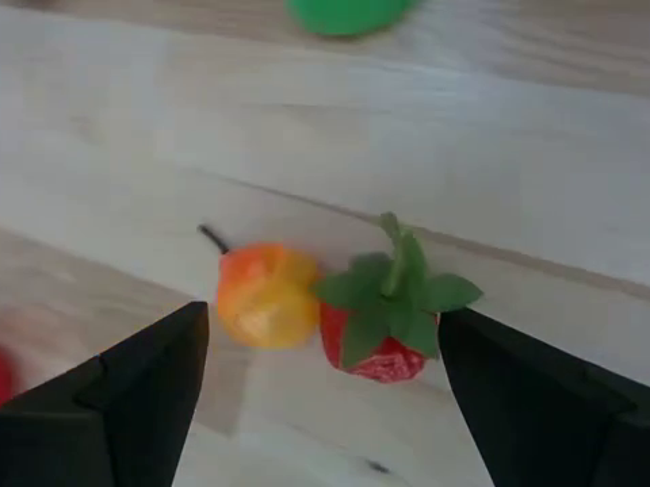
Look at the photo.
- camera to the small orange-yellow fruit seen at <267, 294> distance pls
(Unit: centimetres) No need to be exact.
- About 12cm from the camera.
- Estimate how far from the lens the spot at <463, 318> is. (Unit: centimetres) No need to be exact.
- 10cm from the camera.
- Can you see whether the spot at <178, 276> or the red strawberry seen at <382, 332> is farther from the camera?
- It would be the spot at <178, 276>.
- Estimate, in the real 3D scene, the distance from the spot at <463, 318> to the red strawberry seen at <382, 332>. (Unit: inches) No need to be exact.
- Estimated: 1in.
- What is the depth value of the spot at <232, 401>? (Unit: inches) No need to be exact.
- About 6in from the camera.
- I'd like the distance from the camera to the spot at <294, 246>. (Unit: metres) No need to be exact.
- It's roughly 0.14m from the lens.
